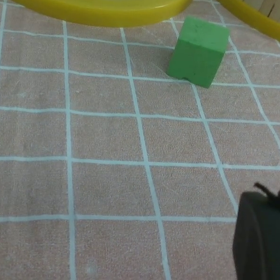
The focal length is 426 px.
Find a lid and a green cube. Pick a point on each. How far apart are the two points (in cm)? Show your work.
Lid: pixel (87, 6), depth ~ 33.8 cm
Green cube: pixel (199, 52), depth ~ 30.3 cm
Difference across the image ~ 9.1 cm
Depth difference = 33.8 - 30.3 = 3.5 cm
Distance = sqrt(difference across the image**2 + depth difference**2) = sqrt(9.1**2 + 3.5**2) = 9.7 cm
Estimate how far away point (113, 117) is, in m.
0.281
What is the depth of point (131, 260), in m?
0.213
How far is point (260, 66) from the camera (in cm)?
35.5
